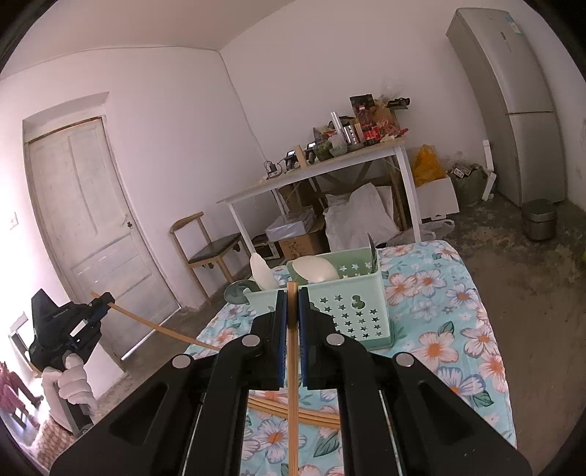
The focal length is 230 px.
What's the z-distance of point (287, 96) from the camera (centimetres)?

214.0 cm

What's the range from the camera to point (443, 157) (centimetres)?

162.4 cm

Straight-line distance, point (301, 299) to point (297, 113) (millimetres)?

2517 mm

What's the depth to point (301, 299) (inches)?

4.2 in

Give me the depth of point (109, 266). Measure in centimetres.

136.9 cm

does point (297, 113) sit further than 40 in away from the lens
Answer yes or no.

Yes

